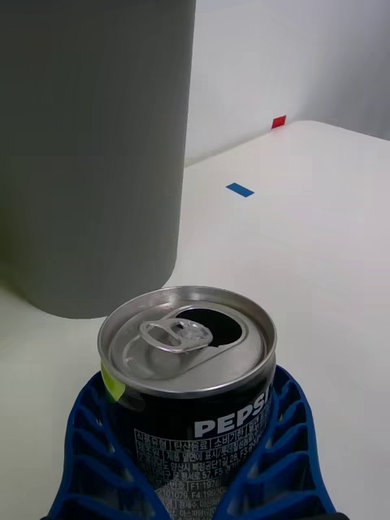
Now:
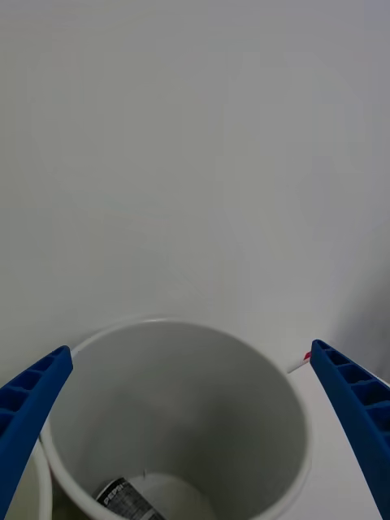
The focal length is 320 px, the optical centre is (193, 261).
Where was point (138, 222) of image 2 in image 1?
out of view
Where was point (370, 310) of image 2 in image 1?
[347, 58]
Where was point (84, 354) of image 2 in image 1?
out of view
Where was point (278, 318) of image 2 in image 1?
[223, 34]
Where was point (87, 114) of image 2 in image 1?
out of view
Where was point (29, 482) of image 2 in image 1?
out of view
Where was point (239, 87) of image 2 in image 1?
out of view
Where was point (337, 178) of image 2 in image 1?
out of view
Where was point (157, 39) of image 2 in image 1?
out of view
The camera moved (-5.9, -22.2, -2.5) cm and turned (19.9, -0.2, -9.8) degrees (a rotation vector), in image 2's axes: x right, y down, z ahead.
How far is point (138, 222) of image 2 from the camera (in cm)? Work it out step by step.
In image 1: out of view, so can't triangulate
Depth ≈ 29.4 cm
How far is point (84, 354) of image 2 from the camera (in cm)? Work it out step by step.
In image 1: out of view, so can't triangulate
Depth ≈ 28.8 cm
